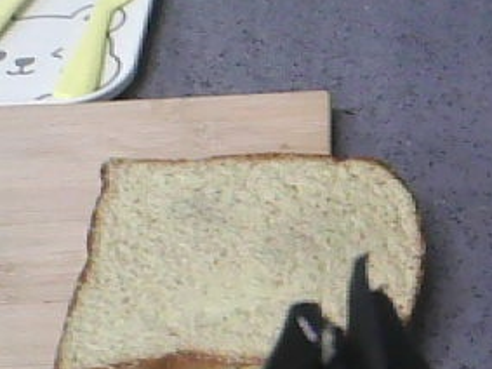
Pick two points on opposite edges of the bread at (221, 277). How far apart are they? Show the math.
True size ≈ 13.9 cm
Opposite edges: (78, 283), (421, 270)
Apparent size = √((421 − 78)² + (283 − 270)²) = 343 px
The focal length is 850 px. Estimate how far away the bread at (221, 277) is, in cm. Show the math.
Depth = focal length × true size ÷ apparent size = 850 × 13.9 ÷ 343 = 34.4 cm
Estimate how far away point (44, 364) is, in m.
0.342
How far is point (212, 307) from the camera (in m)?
0.337
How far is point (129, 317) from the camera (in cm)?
33.5
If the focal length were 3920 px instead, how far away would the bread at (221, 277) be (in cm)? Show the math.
Depth = focal length × true size ÷ apparent size = 3920 × 13.9 ÷ 343 = 158.9 cm
